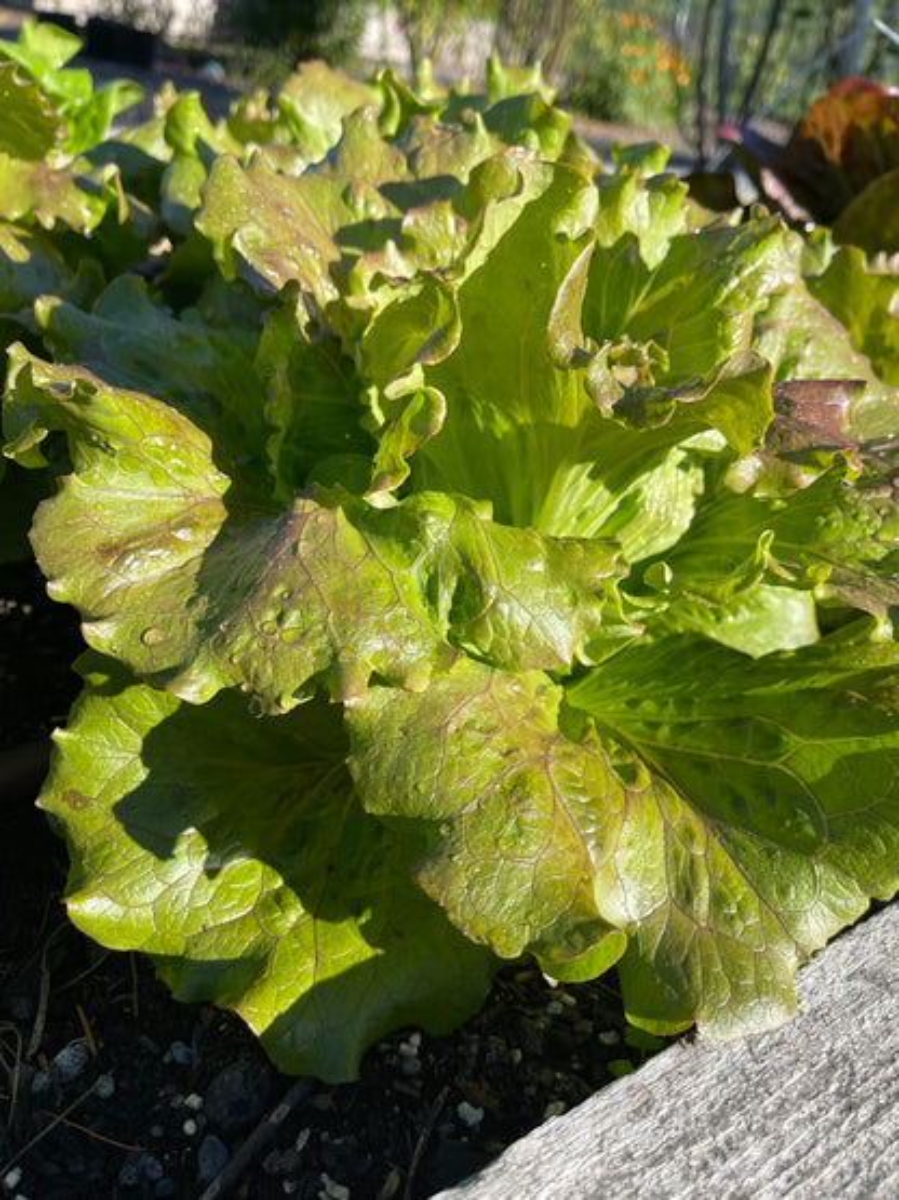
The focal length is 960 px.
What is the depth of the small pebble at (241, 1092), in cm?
30.6
